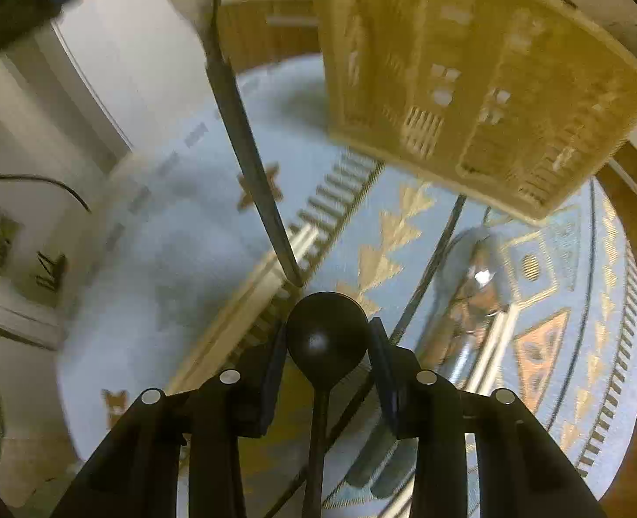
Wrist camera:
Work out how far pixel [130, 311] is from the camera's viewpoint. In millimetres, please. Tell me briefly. Roughly 167 mm.
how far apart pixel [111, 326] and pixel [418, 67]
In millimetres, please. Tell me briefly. Estimated: 270 mm.
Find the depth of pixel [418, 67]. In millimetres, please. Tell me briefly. Close to 104 mm.
